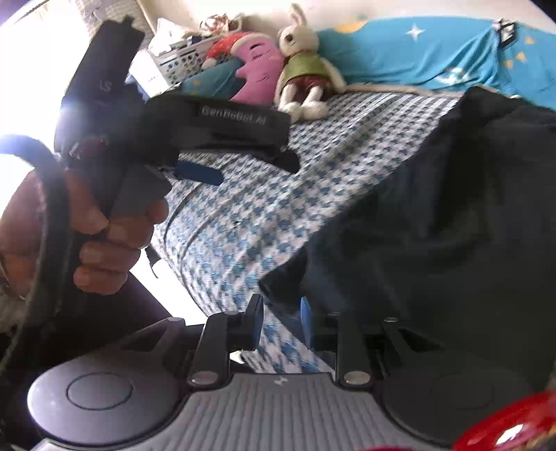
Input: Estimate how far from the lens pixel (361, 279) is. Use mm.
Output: 176
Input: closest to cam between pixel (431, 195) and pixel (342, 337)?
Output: pixel (342, 337)
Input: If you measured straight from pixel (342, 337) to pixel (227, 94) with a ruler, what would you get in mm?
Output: 684
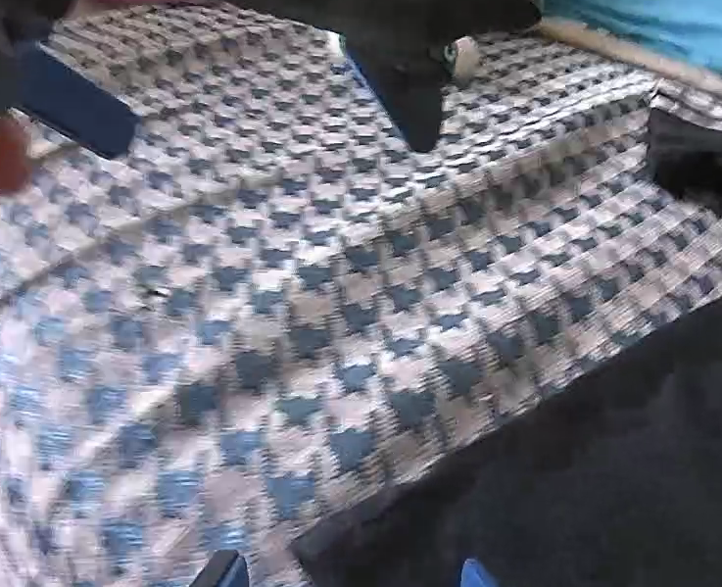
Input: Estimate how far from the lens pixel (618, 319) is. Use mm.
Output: 241
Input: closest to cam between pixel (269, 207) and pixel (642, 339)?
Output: pixel (642, 339)
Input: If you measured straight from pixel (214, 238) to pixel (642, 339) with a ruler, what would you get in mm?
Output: 154
